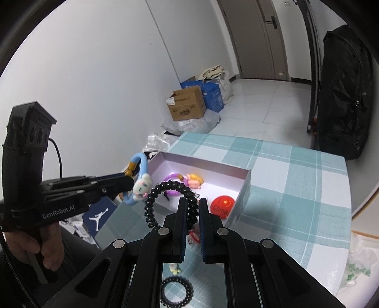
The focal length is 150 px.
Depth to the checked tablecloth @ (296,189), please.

Maybe 20.2 centimeters.

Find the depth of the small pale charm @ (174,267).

The small pale charm @ (174,267) sits about 16.9 centimeters away.

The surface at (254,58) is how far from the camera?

It's roughly 170.4 centimeters from the lens.

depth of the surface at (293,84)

150.6 centimeters, roughly.

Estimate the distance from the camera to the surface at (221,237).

That's 7.3 centimeters.

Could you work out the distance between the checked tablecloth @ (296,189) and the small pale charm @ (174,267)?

Just about 23.0 centimeters.

